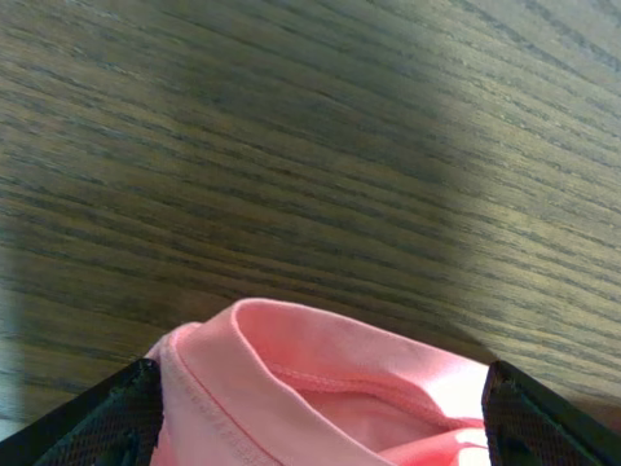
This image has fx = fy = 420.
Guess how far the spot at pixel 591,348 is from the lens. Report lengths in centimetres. 13.9
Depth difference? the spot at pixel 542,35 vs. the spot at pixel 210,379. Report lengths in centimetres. 4.2
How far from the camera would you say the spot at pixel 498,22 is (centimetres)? 12.9
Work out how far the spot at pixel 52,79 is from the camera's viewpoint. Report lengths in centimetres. 9.7
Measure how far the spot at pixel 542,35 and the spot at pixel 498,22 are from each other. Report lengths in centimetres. 1.7
